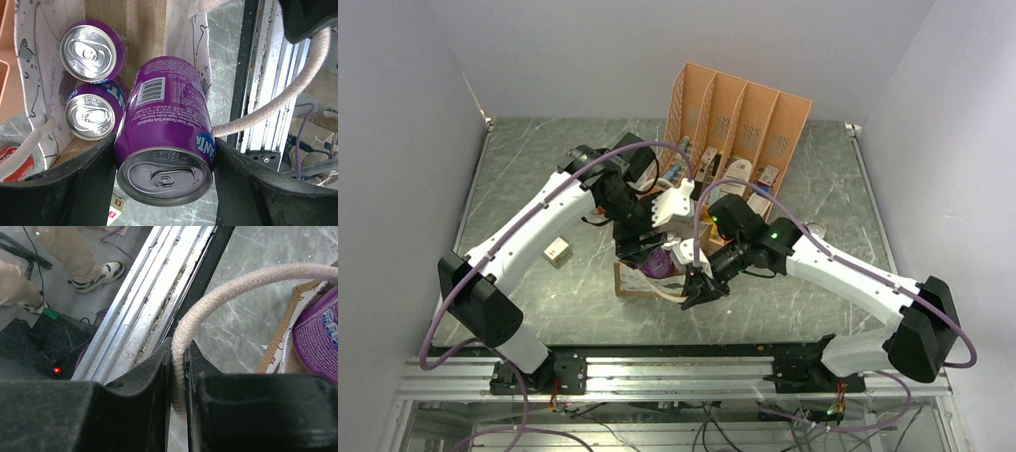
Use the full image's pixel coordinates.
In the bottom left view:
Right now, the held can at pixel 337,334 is 9 centimetres from the gripper tips.
